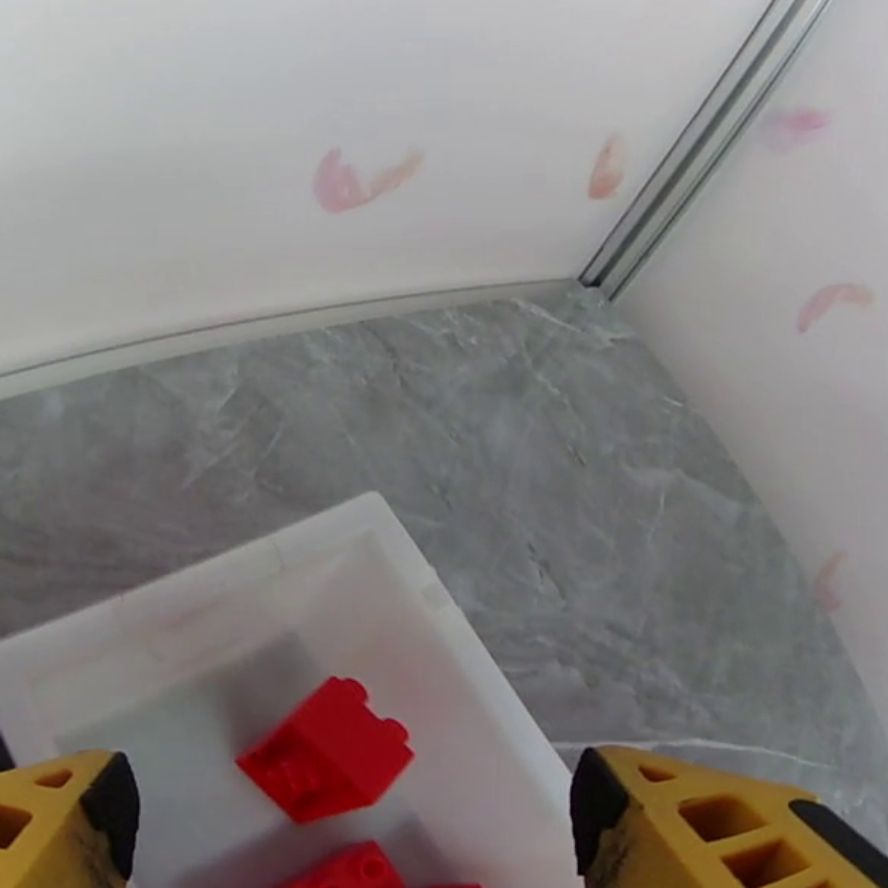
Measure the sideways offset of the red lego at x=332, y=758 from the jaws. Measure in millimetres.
9 millimeters to the left
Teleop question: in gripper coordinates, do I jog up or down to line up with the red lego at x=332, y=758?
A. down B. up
A
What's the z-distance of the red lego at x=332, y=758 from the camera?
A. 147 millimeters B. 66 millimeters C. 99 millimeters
A
